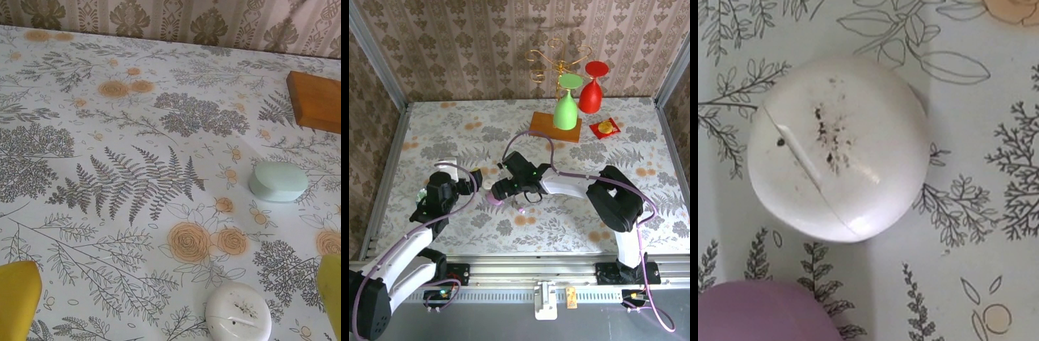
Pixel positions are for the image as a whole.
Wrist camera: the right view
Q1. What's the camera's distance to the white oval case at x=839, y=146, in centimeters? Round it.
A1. 12 cm

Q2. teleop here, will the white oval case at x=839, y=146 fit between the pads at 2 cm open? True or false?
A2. false

